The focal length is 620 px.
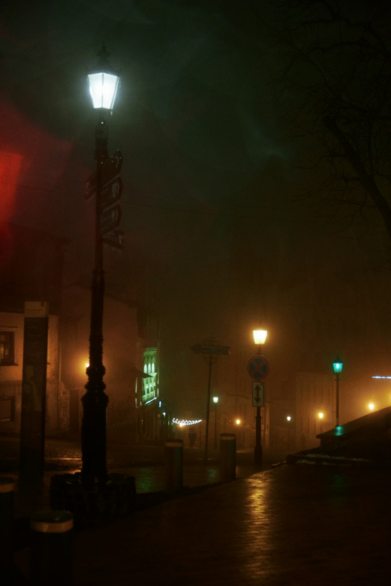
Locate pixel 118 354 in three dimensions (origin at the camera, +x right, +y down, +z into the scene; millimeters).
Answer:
(-4984, 3975, 39844)

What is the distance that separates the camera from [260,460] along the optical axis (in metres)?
16.6

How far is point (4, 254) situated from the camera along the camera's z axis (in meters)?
30.3

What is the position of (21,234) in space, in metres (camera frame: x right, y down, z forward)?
(-8.83, -2.98, 31.28)

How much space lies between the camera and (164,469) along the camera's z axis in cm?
1504

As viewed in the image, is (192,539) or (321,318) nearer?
(192,539)

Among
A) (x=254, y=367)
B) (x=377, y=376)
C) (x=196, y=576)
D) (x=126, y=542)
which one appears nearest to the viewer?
(x=196, y=576)

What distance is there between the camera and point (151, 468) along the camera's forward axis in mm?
15688

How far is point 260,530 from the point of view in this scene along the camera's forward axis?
7.05 m

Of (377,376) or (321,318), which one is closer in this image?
(377,376)

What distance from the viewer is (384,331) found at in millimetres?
49875

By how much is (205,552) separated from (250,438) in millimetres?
44459

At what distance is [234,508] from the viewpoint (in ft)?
27.5

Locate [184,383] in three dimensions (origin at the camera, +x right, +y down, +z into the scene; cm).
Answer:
(-103, 871, 5941)

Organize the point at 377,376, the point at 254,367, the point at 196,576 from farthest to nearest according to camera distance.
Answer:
1. the point at 377,376
2. the point at 254,367
3. the point at 196,576

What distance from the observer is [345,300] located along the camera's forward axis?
5238cm

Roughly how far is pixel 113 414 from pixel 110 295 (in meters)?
7.53

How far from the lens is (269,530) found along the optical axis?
7074 millimetres

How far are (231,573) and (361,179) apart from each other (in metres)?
8.70

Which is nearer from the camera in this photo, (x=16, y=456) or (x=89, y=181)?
(x=89, y=181)

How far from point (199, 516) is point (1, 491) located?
310cm

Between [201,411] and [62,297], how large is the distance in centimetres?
2356

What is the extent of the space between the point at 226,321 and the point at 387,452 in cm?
4386
